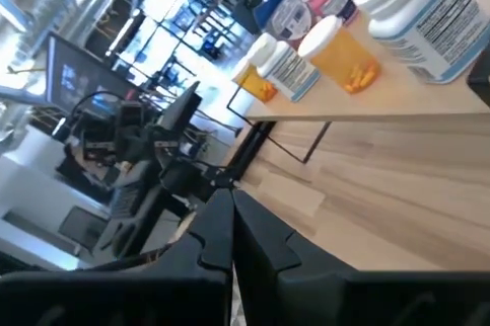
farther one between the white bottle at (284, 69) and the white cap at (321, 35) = white bottle
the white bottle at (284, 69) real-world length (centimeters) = 9
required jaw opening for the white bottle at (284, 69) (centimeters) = 5
